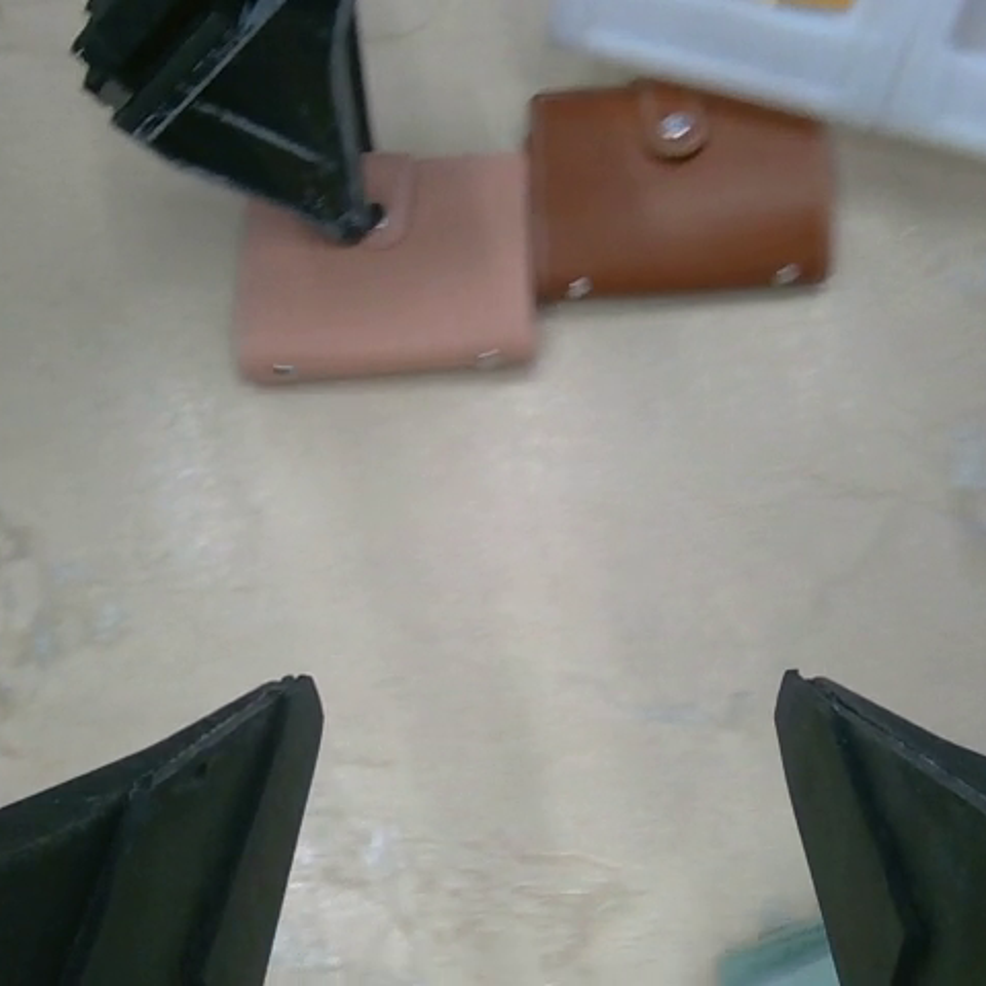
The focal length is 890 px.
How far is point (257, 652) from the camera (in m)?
0.305
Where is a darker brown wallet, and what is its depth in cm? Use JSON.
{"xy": [680, 173], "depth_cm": 31.3}
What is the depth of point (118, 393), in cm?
32.9
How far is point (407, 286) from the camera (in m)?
0.310
